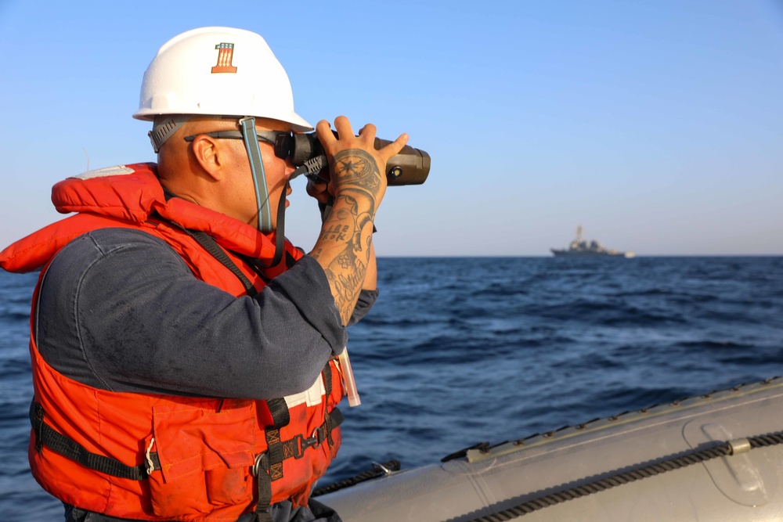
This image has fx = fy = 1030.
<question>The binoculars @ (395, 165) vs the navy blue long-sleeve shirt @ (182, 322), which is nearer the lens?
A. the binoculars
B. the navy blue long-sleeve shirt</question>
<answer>B.</answer>
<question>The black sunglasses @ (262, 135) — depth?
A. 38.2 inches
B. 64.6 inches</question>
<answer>B.</answer>
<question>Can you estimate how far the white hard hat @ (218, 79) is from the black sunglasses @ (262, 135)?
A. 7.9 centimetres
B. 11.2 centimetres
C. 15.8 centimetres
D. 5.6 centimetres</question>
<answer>B.</answer>
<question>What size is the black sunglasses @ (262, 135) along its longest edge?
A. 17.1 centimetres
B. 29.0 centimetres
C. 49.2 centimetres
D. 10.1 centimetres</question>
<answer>A.</answer>
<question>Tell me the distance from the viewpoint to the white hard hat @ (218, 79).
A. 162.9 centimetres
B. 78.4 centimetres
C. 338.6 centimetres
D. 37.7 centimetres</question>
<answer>A.</answer>
